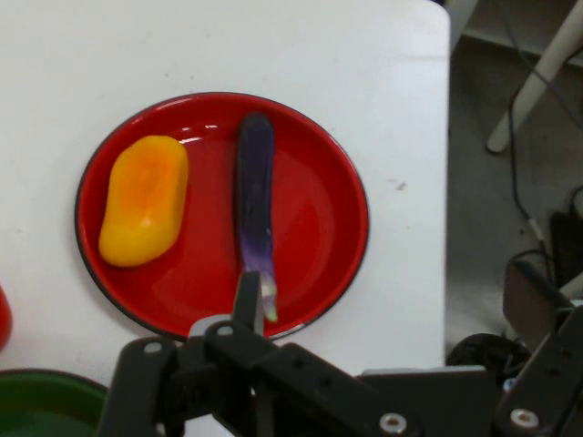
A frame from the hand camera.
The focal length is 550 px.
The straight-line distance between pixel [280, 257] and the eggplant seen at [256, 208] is 2 inches.
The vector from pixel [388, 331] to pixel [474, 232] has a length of 33 inches.
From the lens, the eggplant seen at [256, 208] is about 18 inches away.
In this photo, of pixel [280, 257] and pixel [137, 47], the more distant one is pixel [137, 47].
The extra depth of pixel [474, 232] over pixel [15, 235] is 30 inches.
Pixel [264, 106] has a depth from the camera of 21 inches.
